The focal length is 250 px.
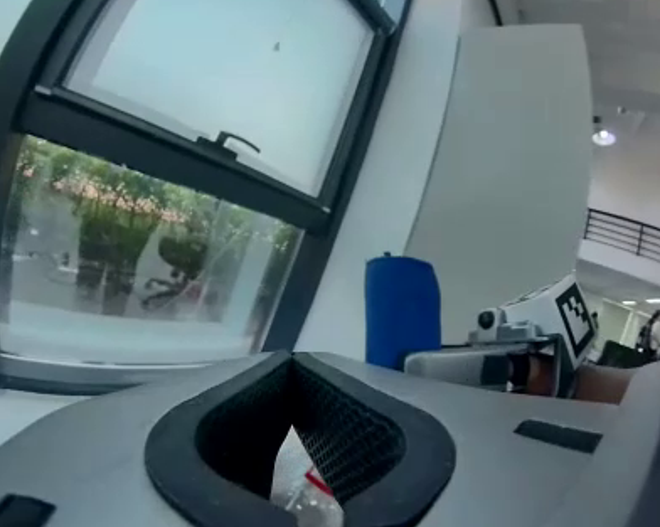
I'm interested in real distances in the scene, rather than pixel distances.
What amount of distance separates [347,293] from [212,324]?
48.7 centimetres

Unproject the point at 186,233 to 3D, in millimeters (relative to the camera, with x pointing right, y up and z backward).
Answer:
(-417, 81, -660)

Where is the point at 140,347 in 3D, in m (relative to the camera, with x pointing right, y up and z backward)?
(-0.588, -0.290, -0.669)

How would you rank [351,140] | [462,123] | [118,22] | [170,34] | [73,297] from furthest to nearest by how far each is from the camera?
[351,140] → [462,123] → [73,297] → [170,34] → [118,22]

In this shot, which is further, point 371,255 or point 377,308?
point 371,255

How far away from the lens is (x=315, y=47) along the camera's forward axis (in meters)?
0.653

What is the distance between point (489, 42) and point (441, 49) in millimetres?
176

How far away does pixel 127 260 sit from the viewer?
1.843 feet

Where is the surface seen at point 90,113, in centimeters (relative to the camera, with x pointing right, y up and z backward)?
(-45.6, 28.0, -30.4)

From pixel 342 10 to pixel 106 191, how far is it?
3.207ft

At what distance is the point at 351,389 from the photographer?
3.28 inches

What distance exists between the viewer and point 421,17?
2.510 ft

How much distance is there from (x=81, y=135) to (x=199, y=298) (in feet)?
1.936

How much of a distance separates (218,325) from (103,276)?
434mm

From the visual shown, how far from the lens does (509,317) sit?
21.3 centimetres

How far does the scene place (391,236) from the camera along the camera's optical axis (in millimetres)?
788

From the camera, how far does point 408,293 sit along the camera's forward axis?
0.181 m

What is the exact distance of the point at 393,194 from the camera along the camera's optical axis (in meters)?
0.801

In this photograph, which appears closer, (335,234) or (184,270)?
(184,270)

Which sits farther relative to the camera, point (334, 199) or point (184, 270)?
point (334, 199)

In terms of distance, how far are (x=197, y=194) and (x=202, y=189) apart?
0.346ft

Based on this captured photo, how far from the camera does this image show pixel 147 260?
60.4 cm

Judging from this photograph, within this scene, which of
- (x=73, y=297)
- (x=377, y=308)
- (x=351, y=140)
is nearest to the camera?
(x=377, y=308)
